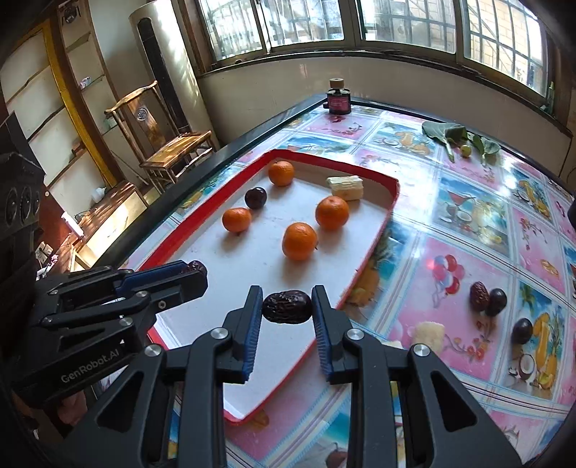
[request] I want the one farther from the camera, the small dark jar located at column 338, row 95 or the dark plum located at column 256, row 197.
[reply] The small dark jar.
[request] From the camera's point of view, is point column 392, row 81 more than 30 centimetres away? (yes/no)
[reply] Yes.
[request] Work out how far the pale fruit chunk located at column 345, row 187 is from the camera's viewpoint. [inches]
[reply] 9.6 inches.
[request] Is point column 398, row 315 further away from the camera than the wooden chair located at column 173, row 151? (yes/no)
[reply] No.
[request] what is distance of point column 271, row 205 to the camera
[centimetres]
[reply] 28.2 centimetres.
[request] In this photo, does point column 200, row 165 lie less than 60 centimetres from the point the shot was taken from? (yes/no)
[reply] Yes.
